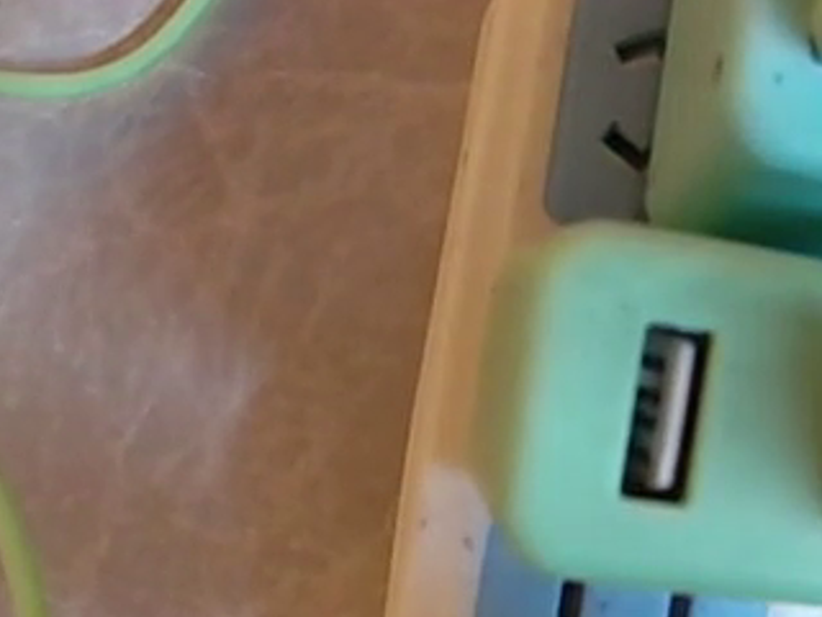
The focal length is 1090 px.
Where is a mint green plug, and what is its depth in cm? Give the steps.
Location: (707, 479)
Endpoints: (703, 594), (770, 254)
Apparent size = √((770 - 703)² + (594 - 254)²) = 347 px
Actual size ≈ 2.8 cm
Depth = focal length · actual size / apparent size = 1090 · 2.8 / 347 = 8.8 cm
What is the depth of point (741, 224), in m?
0.096
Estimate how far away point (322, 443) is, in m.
0.147
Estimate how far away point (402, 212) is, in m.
0.150
